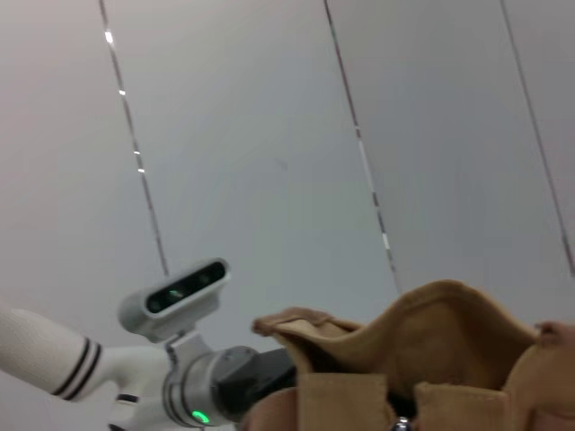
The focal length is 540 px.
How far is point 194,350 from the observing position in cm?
44.9

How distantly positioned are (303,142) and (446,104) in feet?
0.860

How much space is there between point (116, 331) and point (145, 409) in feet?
1.240

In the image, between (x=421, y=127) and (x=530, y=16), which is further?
(x=421, y=127)

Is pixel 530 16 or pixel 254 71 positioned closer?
pixel 530 16

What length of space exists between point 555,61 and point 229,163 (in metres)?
0.512

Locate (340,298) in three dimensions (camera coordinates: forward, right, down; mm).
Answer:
(996, 88, 150)

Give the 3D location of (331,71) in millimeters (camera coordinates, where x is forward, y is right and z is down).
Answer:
(1021, 73, -272)

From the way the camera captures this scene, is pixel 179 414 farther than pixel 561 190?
No

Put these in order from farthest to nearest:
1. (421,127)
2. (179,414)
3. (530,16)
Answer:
(421,127), (530,16), (179,414)

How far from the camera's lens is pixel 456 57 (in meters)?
0.813

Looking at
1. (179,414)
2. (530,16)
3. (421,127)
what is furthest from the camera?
(421,127)

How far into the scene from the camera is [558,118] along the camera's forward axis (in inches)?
28.08

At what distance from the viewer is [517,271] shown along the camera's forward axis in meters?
0.813

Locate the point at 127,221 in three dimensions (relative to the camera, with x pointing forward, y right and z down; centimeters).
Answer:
(85.9, -26.1, 0.7)

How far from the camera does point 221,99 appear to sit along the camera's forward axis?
935mm

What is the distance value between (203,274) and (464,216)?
0.560m

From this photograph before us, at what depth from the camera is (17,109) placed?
813mm

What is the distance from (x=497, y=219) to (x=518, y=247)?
0.175 ft

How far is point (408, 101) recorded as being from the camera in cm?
92.1

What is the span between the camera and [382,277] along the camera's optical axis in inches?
40.55

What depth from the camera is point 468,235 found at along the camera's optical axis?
881 millimetres

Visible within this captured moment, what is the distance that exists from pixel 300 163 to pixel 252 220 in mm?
139
